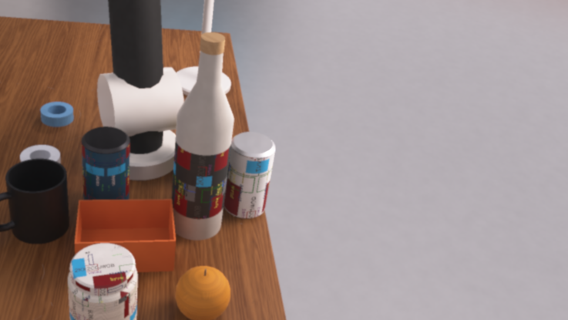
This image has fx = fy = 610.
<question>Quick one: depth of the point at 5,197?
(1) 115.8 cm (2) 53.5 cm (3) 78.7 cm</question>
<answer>3</answer>
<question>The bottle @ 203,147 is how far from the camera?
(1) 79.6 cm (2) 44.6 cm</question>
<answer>1</answer>
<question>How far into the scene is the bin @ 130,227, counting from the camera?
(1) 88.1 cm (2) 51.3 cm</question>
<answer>1</answer>
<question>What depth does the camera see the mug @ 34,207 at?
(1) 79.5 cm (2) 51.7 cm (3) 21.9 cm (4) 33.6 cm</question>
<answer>1</answer>
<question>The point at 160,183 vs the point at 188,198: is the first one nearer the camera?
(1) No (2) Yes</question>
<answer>1</answer>
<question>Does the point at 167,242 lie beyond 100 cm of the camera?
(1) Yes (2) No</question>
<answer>2</answer>
